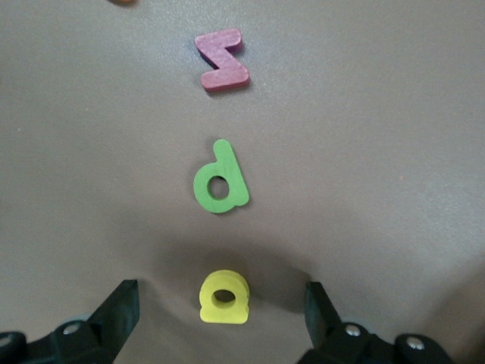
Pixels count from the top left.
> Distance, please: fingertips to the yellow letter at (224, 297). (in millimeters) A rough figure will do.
13 mm
